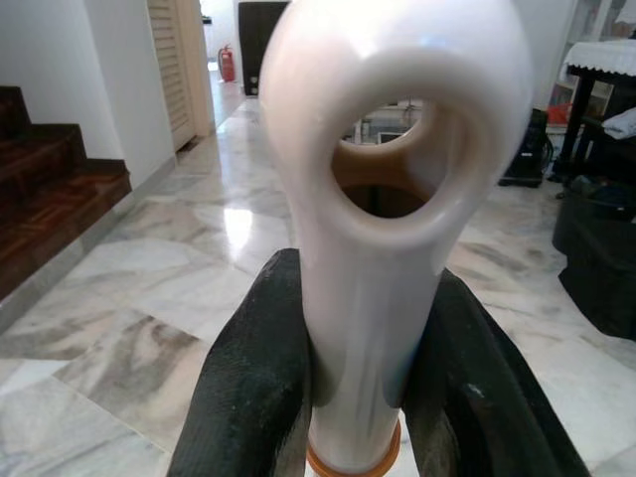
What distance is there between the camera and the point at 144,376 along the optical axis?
1.056m

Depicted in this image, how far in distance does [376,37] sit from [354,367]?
53 millimetres

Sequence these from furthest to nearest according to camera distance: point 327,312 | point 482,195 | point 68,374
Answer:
point 68,374
point 482,195
point 327,312

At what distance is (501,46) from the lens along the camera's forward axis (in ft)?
0.215

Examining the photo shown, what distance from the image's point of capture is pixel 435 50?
0.063m

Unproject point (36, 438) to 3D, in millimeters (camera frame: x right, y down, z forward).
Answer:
(-649, 457, 913)

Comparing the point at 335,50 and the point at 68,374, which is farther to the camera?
the point at 68,374

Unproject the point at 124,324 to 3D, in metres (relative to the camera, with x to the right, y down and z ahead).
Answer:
(-0.602, 0.266, 1.223)

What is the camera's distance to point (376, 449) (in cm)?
9.0

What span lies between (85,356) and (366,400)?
1270 mm

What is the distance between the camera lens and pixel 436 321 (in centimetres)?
7.1

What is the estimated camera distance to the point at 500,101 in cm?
7.0

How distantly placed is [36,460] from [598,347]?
144.5 cm

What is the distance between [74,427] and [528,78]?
1159 millimetres

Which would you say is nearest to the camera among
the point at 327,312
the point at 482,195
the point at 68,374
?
the point at 327,312

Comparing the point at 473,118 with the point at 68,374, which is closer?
the point at 473,118

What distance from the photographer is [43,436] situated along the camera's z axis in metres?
0.916

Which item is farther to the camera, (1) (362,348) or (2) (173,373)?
(2) (173,373)

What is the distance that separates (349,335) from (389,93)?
40 millimetres

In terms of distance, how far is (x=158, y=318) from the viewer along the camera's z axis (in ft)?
4.085

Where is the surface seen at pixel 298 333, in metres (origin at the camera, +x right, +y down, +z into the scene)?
(-0.004, 0.016, 0.066)

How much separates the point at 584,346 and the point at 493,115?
4.410 feet

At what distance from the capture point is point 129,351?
1.131m
